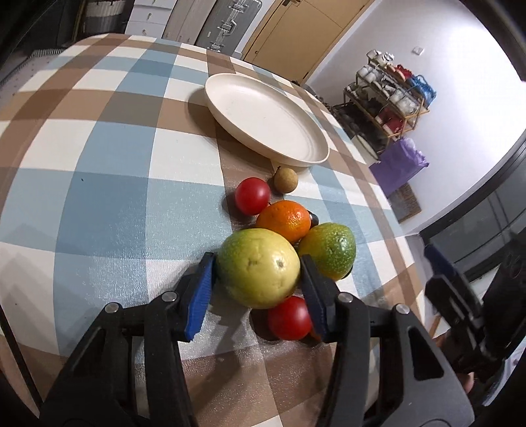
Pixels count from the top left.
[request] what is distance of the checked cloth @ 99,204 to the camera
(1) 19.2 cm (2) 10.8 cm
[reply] (2) 10.8 cm
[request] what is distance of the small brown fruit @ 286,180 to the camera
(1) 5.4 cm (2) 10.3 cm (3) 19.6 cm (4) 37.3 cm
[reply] (3) 19.6 cm
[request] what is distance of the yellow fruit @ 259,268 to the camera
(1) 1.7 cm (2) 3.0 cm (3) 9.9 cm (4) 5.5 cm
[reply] (3) 9.9 cm
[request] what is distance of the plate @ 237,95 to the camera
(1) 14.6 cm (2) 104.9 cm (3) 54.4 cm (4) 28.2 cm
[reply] (4) 28.2 cm
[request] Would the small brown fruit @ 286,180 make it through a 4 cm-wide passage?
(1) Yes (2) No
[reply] (1) Yes
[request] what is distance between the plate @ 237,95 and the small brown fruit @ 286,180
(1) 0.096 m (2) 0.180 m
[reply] (2) 0.180 m
